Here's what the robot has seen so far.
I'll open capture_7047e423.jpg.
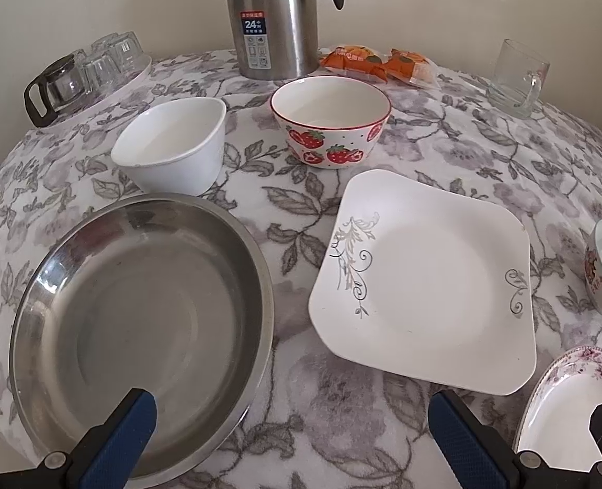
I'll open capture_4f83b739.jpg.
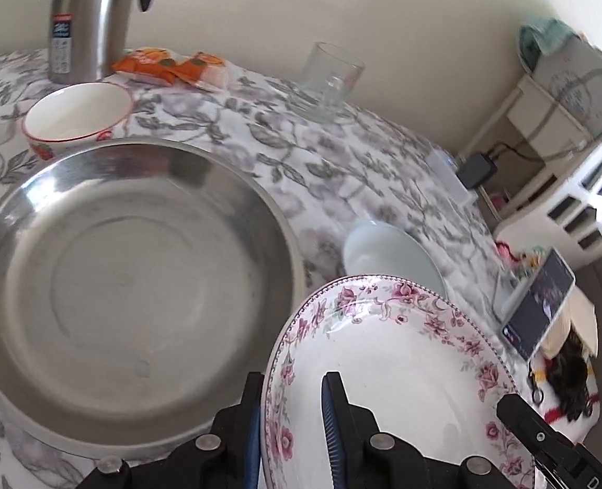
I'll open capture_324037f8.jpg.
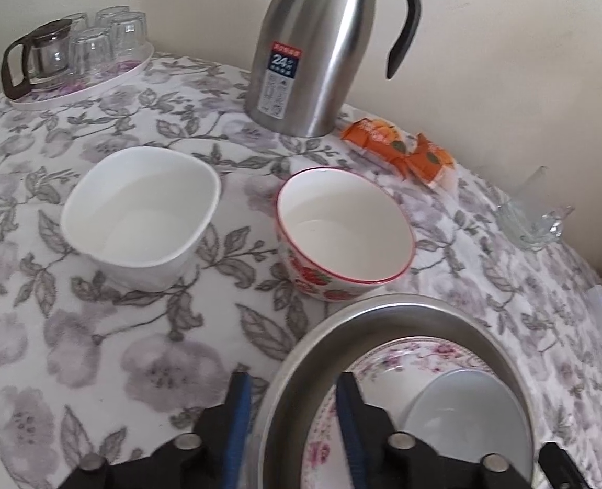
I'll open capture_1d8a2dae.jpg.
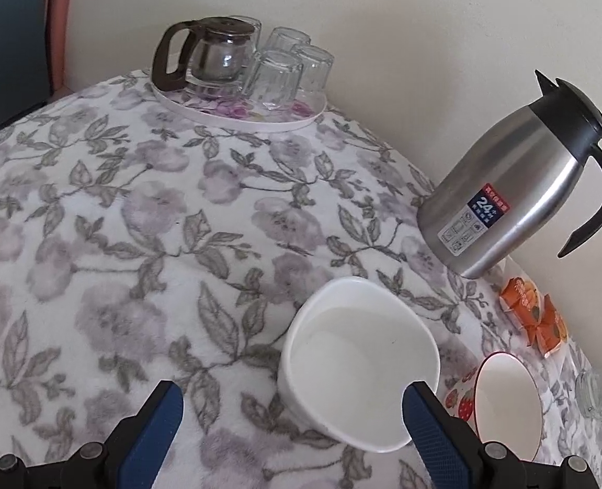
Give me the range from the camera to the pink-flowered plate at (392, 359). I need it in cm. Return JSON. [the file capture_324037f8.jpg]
{"value_cm": 19.7}
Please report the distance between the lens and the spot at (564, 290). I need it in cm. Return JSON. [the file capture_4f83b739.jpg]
{"value_cm": 35.4}
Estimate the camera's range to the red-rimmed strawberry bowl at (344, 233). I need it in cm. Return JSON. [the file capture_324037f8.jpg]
{"value_cm": 30.6}
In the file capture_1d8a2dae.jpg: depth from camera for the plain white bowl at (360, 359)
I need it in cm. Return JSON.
{"value_cm": 25.0}
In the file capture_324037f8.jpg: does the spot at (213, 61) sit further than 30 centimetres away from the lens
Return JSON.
{"value": true}
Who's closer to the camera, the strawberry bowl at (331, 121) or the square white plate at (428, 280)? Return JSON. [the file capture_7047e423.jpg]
{"value": "square white plate"}
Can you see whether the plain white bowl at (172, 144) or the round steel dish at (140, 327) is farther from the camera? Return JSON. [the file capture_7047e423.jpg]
{"value": "plain white bowl"}
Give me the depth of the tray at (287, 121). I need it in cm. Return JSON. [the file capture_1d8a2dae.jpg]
{"value_cm": 41.3}
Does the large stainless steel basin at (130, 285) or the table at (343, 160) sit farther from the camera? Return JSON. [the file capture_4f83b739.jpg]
{"value": "table"}
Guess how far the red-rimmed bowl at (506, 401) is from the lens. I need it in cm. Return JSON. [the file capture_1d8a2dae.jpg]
{"value_cm": 24.7}
